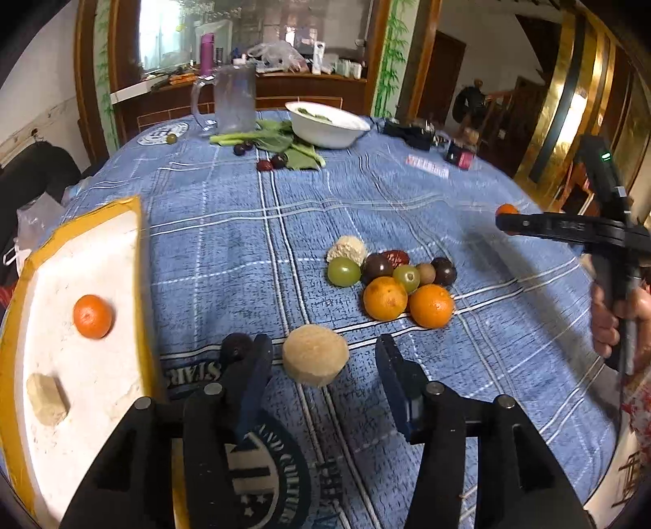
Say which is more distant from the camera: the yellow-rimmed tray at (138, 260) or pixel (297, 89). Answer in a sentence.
The more distant is pixel (297, 89).
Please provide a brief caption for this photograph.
Robotic grippers around assorted fruit on a table
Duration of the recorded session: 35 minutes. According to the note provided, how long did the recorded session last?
The recorded session lasted 35 minutes.
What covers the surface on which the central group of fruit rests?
The fruit rests on a blue, denim-like cloth with pale stitched lines.
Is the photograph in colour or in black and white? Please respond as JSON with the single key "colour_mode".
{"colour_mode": "colour"}
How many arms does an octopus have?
An octopus has eight arms.
